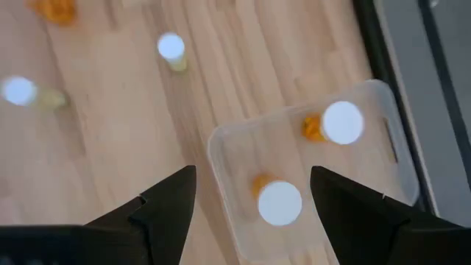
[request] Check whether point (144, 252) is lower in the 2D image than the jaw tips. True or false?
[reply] true
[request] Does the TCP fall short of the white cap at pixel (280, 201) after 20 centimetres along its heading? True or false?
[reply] false
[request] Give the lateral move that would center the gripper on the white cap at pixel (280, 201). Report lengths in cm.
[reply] right: 3.6
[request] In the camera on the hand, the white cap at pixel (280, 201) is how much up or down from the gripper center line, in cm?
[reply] down: 9.2
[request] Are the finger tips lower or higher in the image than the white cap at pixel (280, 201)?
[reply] higher
